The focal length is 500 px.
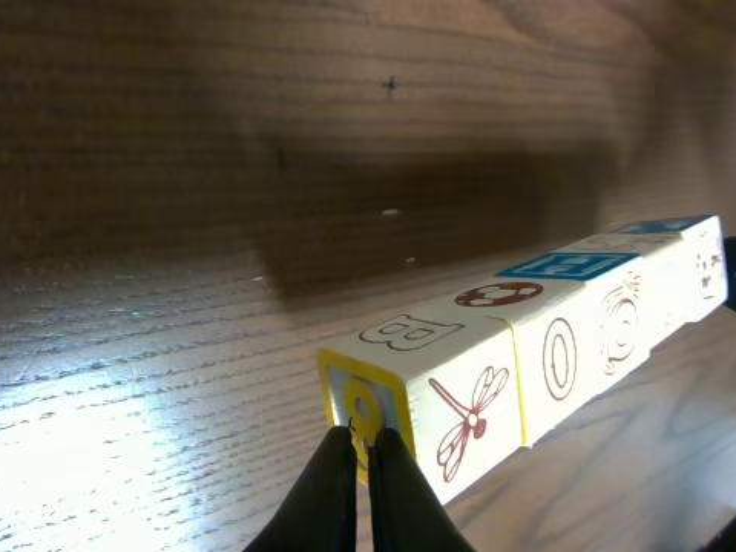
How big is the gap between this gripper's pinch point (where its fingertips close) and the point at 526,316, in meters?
0.047

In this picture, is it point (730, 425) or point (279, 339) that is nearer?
point (279, 339)

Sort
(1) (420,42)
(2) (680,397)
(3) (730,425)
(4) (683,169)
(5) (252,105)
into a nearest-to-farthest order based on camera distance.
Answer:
(5) (252,105) < (1) (420,42) < (4) (683,169) < (2) (680,397) < (3) (730,425)

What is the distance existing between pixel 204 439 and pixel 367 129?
3.75 inches

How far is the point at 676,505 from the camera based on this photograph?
37.5cm

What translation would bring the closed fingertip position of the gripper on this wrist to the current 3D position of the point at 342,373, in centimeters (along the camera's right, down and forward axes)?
(-0.4, -1.3, 1.1)

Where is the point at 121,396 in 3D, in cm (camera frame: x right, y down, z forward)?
(-5.8, 2.9, 11.7)

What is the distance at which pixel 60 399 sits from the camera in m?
0.109

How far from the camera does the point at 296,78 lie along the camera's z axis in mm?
124

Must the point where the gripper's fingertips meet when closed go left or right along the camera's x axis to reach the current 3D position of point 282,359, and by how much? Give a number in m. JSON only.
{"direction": "left", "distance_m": 0.022}

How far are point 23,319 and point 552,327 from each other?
0.114 m

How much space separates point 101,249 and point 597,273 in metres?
0.120

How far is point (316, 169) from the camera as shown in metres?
0.133

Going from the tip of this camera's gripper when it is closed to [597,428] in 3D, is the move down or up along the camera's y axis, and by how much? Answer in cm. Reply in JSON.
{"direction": "down", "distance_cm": 4.8}

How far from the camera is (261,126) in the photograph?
121 mm

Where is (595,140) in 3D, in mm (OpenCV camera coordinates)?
(93, -55, 203)

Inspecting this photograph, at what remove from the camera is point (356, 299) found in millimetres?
151

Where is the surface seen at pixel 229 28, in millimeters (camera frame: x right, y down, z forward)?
(-31, -56, 112)

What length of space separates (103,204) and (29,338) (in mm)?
32

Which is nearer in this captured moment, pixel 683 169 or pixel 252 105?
pixel 252 105

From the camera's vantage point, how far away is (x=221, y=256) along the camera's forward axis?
123 mm

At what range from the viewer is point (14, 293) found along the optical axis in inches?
3.92

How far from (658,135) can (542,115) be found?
89mm

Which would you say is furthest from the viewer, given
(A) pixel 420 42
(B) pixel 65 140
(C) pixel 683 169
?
(C) pixel 683 169

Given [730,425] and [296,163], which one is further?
[730,425]

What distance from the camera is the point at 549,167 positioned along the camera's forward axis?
0.190 metres
